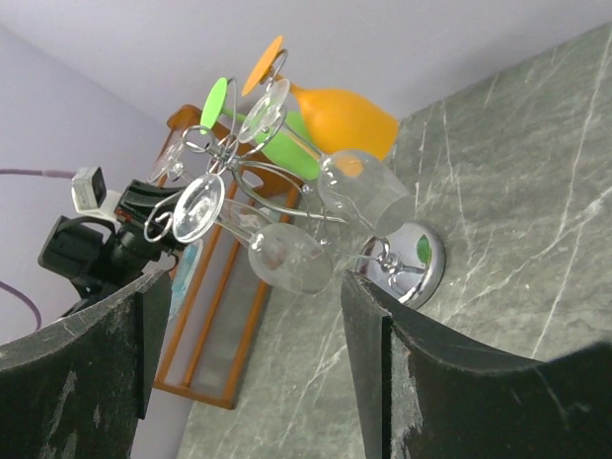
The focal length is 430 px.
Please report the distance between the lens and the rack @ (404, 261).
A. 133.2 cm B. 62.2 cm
B. 62.2 cm
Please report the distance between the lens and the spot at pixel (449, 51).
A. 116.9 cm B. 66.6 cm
B. 66.6 cm
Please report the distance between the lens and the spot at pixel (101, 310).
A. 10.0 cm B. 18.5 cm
A. 10.0 cm
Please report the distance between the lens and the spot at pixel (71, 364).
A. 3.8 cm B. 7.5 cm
B. 7.5 cm
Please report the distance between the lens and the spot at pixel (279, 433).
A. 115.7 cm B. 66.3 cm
B. 66.3 cm
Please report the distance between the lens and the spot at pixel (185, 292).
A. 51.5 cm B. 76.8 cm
B. 76.8 cm
